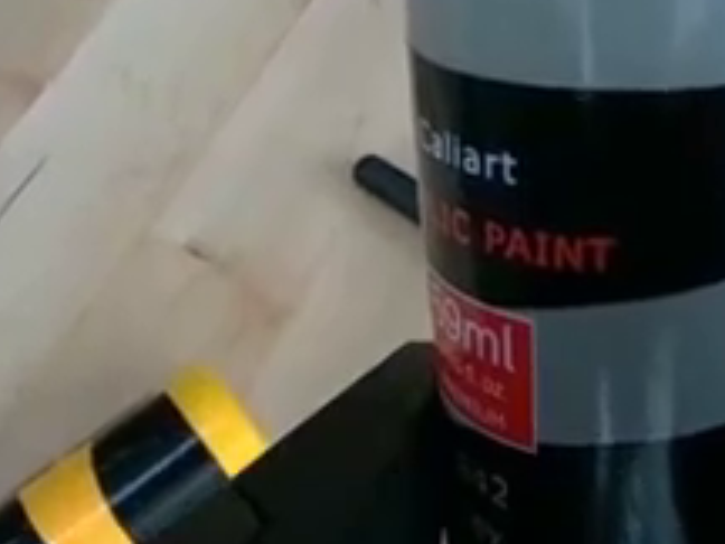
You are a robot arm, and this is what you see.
The distance from the camera to the point at (88, 263) is 0.296 metres.
The distance between the camera and the point at (595, 475) comes out to 0.084 metres.
In camera coordinates, the point at (159, 209) has a depth of 0.301 metres.
